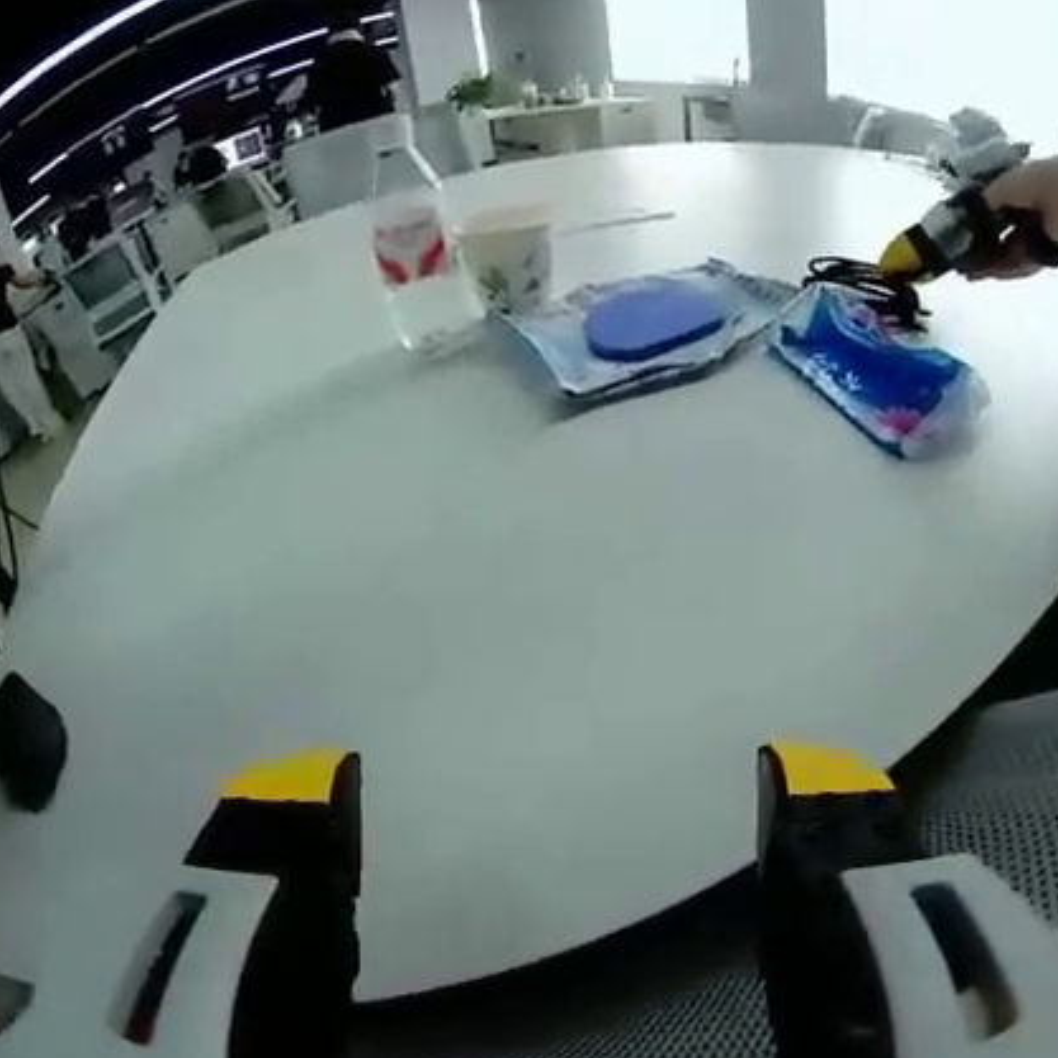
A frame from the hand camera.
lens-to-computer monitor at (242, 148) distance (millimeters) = 2272
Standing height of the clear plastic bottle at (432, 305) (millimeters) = 156
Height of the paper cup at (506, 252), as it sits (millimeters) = 81
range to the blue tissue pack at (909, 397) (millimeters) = 262
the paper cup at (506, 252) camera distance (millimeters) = 332
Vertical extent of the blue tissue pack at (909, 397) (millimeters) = 38
